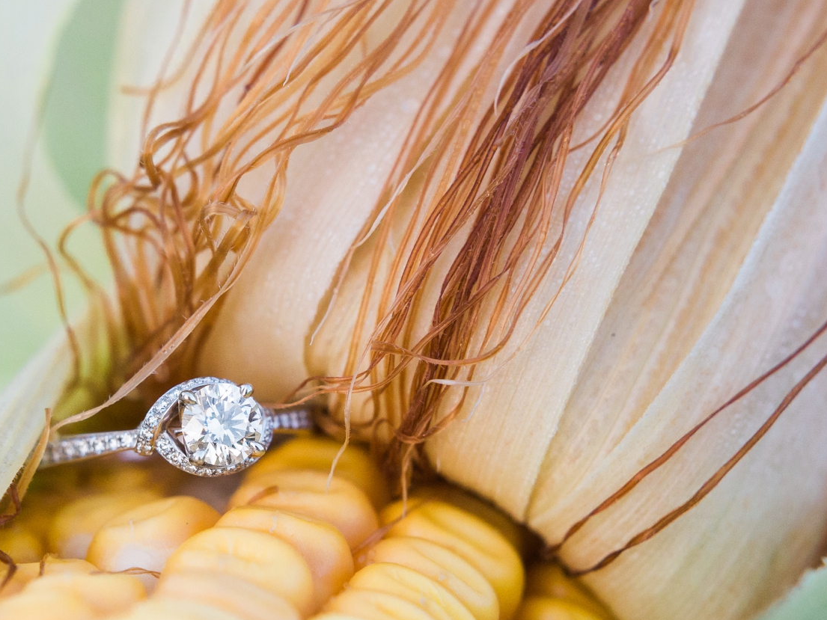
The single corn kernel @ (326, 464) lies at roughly 8 centimeters from the camera.
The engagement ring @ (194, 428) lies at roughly 7 centimeters from the camera.
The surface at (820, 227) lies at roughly 7 centimeters from the camera.
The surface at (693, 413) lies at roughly 7 centimeters from the camera.
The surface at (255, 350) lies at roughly 8 centimeters from the camera.
